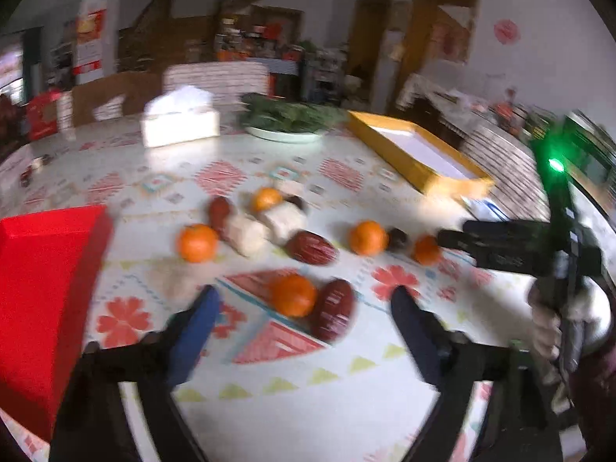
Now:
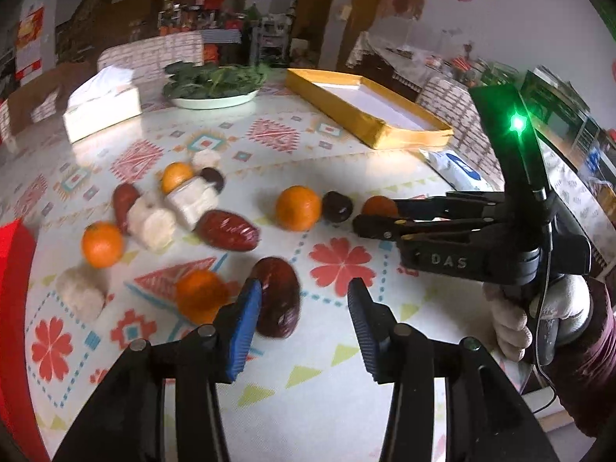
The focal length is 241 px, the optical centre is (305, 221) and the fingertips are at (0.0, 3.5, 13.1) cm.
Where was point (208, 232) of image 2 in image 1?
[297, 247]
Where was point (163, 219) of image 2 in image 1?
[261, 232]
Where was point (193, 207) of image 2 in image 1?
[287, 227]
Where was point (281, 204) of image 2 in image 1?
[355, 234]
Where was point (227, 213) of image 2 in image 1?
[315, 235]
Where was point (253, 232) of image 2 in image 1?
[334, 252]
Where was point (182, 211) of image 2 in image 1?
[278, 228]
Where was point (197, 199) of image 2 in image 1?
[290, 220]
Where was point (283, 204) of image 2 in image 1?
[357, 234]
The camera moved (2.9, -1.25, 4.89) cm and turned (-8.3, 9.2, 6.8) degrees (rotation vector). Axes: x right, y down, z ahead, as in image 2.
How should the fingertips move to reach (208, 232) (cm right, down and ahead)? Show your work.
In image 1: (297, 247)
Lens distortion: too large to triangulate
Depth by eye ~ 15.9 cm
Right of the camera ~ -6.8 cm
Down from the camera ~ 0.8 cm
Offset = (right, down, depth) - fingertips = (-6.8, 0.8, 15.9) - (0.0, 3.5, 13.1) = (-6.8, -2.7, 2.8) cm
If I closed now, would that point be between the fingertips? no
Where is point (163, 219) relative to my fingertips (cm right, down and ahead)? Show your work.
In image 1: (261, 232)
Lens distortion: too large to triangulate
Depth by eye ~ 14.9 cm
Right of the camera ~ -10.0 cm
Down from the camera ~ -0.1 cm
Offset = (right, down, depth) - fingertips = (-10.0, -0.1, 14.9) - (0.0, 3.5, 13.1) = (-10.0, -3.6, 1.8) cm
If I closed now, would that point be between the fingertips? no
